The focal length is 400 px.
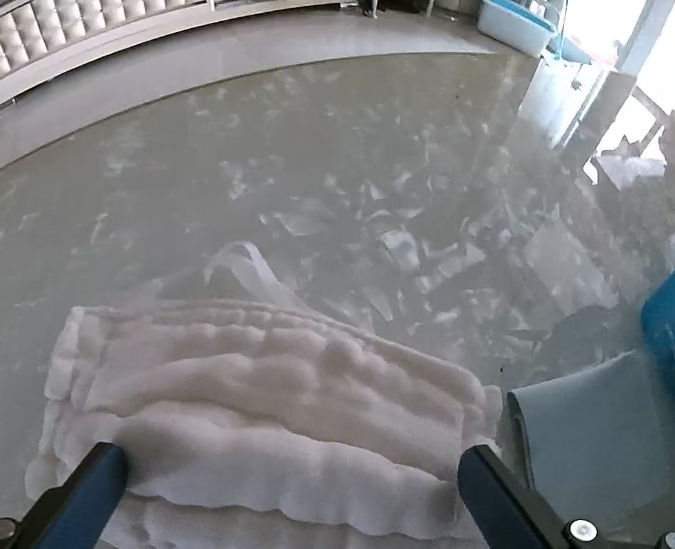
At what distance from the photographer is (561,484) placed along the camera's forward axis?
0.122 m

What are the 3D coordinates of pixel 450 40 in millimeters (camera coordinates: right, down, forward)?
(478, -953, 1338)

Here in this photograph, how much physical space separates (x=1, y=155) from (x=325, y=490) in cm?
122.5

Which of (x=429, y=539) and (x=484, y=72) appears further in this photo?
(x=484, y=72)

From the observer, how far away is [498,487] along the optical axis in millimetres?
80

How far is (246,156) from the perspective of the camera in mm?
194

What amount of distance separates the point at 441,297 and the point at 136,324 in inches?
4.78

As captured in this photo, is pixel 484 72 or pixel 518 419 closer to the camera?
pixel 518 419

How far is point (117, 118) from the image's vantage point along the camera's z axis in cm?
20.5

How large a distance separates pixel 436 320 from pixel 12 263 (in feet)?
0.659

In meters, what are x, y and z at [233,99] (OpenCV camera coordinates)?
(-0.061, -0.111, 0.221)

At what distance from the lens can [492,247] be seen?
0.599 ft

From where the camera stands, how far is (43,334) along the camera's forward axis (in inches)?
5.11

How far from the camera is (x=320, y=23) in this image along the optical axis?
4.101ft

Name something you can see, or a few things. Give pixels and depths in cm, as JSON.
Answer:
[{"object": "marbled table", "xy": [27, 258], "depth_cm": 14.7}, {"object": "folded white towel", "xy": [258, 413], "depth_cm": 11.0}, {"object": "long white padded cabinet", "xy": [79, 21], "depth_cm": 83.6}]

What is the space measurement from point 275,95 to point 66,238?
0.148m

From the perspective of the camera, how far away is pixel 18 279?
0.141m

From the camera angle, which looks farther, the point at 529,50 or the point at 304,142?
the point at 529,50
